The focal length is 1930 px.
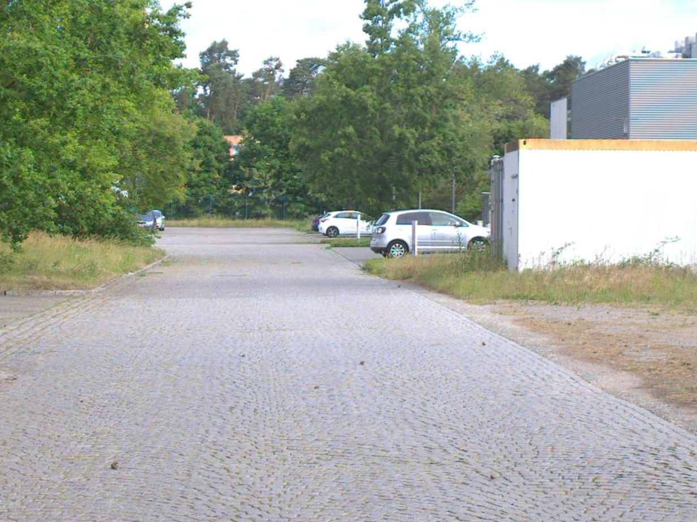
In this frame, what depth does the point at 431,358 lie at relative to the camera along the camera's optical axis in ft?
64.5

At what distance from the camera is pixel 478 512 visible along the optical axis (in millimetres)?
9795

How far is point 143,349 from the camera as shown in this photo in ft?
68.5

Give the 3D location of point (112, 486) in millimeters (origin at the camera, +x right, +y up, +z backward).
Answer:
(-1283, -1223, -10501)

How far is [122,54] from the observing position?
3550 cm

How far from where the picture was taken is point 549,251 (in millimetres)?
36093

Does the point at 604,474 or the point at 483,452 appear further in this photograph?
the point at 483,452

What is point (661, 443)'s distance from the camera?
41.9 ft

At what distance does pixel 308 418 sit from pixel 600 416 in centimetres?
216

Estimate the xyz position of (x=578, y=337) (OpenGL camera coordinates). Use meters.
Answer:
(2.77, -0.91, -23.43)

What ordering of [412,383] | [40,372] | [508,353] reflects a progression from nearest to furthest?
[412,383], [40,372], [508,353]

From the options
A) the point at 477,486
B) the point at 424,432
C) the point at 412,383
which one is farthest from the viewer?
the point at 412,383

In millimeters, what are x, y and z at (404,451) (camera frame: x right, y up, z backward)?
(350, -1185, -12139)

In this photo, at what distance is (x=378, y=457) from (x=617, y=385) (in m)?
5.50

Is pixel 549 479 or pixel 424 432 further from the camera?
pixel 424 432

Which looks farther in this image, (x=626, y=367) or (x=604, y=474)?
(x=626, y=367)

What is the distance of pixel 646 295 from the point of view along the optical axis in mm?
31917

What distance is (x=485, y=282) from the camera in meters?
34.1

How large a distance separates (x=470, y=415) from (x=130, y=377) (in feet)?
13.9

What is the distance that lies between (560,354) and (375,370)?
2.88 m

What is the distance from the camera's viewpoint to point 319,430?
13.3 metres

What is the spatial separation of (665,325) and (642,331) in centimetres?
151

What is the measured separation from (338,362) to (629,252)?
1797 cm
